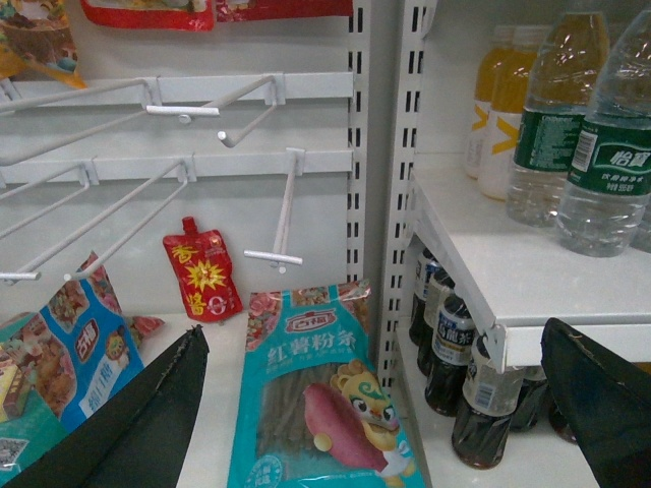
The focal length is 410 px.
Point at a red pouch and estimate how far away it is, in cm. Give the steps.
Position in the image: (203, 270)
Edges: (177, 277), (230, 259)
Size in the image = sqrt((230 - 177)^2 + (277 - 259)^2) = 56 px
Real size ≈ 8.7 cm
Depth = focal length * real size / size in the image = 410 * 8.7 / 56 = 63.7 cm
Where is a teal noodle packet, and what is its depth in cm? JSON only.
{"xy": [326, 395], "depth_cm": 47.6}
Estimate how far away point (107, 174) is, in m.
0.54
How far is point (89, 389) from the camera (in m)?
0.39
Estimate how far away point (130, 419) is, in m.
0.07
